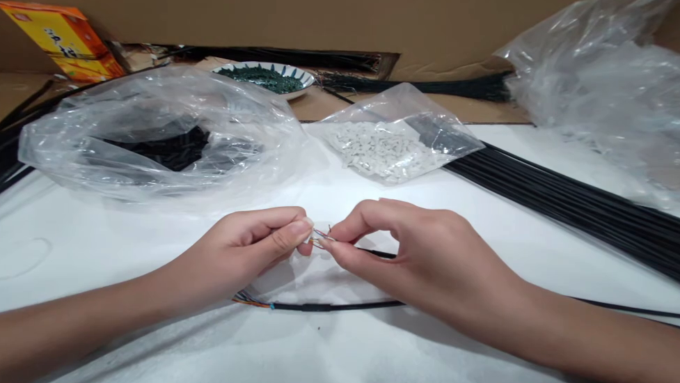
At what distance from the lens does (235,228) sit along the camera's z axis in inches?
4.95

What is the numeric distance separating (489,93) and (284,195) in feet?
1.607

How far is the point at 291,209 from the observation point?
147mm

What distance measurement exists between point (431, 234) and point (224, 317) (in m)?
0.159

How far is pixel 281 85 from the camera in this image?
0.406m

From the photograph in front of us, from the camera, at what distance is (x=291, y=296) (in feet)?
0.521

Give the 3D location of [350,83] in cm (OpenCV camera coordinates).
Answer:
(1.8, -26.5, 42.7)

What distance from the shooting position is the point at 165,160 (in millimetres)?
239

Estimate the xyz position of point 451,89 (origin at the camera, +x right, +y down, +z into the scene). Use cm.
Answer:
(21.9, -26.8, 47.1)

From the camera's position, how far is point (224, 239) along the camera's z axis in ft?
0.399

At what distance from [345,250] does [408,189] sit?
0.161 meters

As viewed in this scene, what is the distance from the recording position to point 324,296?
162 millimetres

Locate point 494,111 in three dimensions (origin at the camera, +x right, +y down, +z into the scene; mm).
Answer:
(287, -198, 445)

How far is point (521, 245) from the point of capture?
22.5 centimetres

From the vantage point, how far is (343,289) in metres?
0.167

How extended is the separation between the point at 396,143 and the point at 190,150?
0.255 metres
